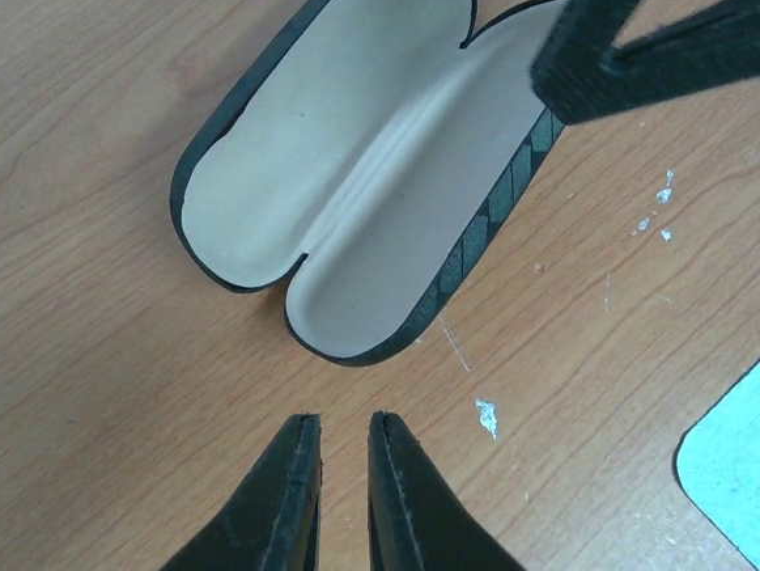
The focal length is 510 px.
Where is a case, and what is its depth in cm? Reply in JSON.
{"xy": [357, 172], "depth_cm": 19.6}
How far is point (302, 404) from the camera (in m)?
0.177
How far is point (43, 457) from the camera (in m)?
0.172
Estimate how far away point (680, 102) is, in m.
0.214
